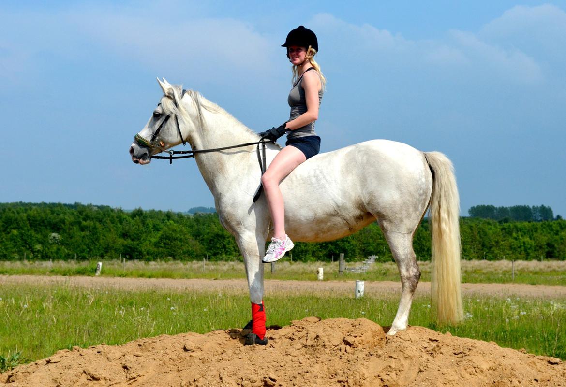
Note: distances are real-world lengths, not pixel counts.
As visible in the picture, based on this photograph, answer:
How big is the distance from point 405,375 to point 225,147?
291 centimetres

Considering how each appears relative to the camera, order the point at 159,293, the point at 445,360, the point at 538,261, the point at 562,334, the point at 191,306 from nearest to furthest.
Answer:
the point at 445,360, the point at 562,334, the point at 191,306, the point at 159,293, the point at 538,261

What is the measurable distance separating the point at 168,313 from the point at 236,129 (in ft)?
15.9

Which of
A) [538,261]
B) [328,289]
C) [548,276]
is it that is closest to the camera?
[328,289]

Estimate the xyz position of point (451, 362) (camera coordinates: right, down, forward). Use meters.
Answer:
(1.50, 1.51, 4.66)

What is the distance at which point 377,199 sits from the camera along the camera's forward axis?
5160mm

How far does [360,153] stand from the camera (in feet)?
17.4

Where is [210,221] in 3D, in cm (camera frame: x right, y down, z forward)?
(-624, 240, 4488)

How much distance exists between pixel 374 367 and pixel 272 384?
0.91 meters

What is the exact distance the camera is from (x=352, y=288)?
58.7ft

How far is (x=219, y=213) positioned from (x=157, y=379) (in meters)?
1.75

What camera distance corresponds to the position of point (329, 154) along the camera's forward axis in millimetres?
5492

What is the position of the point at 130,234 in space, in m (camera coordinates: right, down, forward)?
(-11.84, 3.20, 40.78)

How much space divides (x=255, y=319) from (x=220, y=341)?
1.84 ft

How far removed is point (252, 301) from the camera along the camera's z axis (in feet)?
17.7

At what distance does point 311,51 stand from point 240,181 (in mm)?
1550

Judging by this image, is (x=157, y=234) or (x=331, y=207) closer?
(x=331, y=207)

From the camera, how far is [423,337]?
5203 millimetres

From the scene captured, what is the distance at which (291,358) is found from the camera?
493 cm

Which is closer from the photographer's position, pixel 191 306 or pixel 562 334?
pixel 562 334

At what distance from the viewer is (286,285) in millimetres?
19000

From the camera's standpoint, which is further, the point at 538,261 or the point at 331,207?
the point at 538,261

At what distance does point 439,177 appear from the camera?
5449 millimetres
